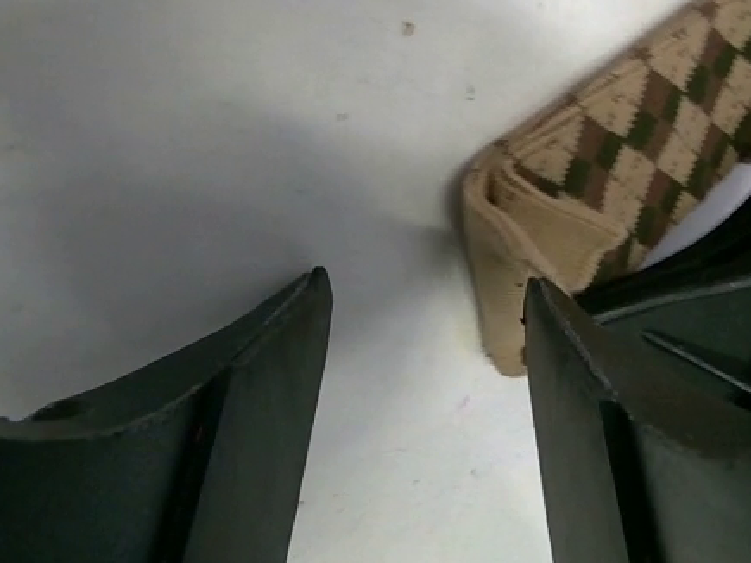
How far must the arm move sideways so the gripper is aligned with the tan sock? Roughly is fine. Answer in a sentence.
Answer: With respect to the gripper tips, the lateral displacement of the tan sock is 4 centimeters to the right.
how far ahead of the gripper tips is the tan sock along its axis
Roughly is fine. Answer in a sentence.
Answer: The forward distance from the fingertips along the tool axis to the tan sock is 4 centimeters.
